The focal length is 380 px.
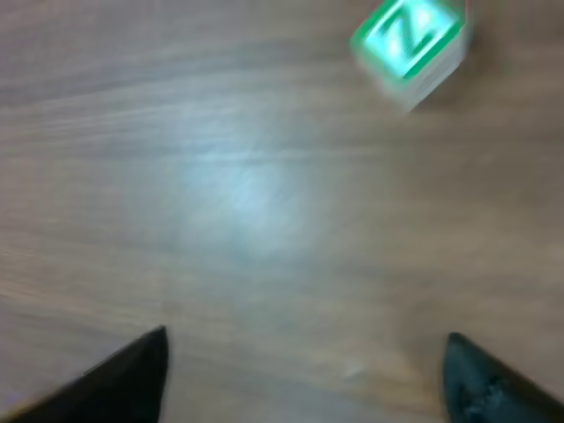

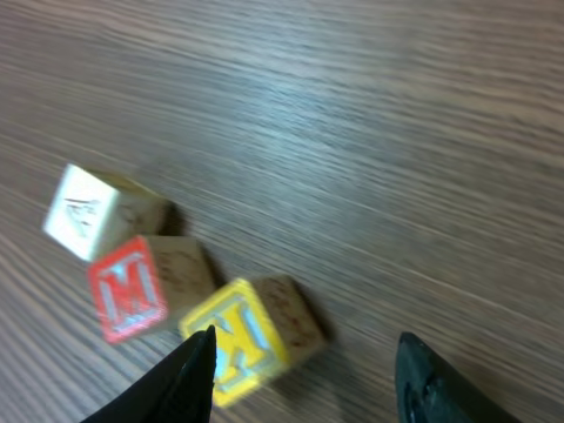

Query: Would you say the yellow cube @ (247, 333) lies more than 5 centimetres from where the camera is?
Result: Yep
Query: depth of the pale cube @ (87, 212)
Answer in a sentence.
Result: The pale cube @ (87, 212) has a depth from the camera of 14.9 centimetres.
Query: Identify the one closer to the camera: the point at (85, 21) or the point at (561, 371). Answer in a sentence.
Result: Between the point at (85, 21) and the point at (561, 371), the one more in the foreground is the point at (561, 371).
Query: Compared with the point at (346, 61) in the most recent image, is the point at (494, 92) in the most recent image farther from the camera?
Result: Nope
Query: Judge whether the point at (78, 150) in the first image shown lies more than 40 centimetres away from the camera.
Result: Nope
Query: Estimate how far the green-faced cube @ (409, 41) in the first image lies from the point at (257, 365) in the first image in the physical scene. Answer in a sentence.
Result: The estimated distance from the green-faced cube @ (409, 41) in the first image to the point at (257, 365) in the first image is 15.7 centimetres.
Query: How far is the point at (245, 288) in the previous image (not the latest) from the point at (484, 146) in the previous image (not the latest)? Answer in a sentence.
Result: A string stretched from the point at (245, 288) in the previous image (not the latest) to the point at (484, 146) in the previous image (not the latest) would measure 12.7 centimetres.
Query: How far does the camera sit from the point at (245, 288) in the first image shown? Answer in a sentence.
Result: In camera coordinates, the point at (245, 288) in the first image shown has a depth of 19.1 centimetres.
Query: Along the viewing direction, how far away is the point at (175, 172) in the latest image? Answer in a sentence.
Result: The distance from the camera to the point at (175, 172) in the latest image is 17.1 centimetres.
